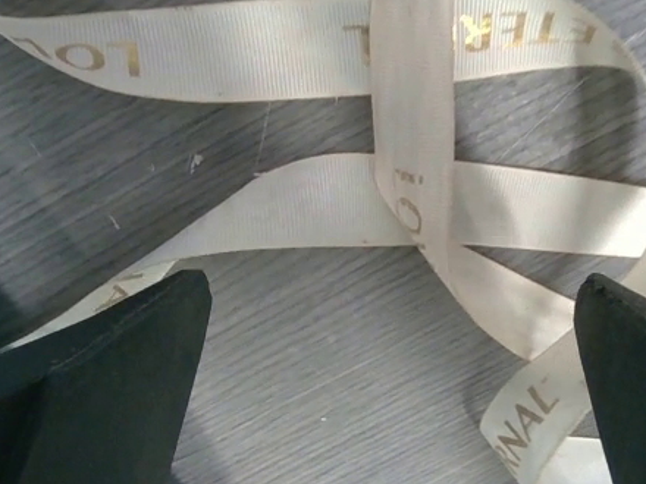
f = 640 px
Camera distance of the cream ribbon seen at (430, 41)? Roughly is fine.
Somewhere near 139 mm.
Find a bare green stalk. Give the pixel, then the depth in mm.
The camera can't see the bare green stalk from here.
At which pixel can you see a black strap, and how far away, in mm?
No black strap in view, so I can't say.
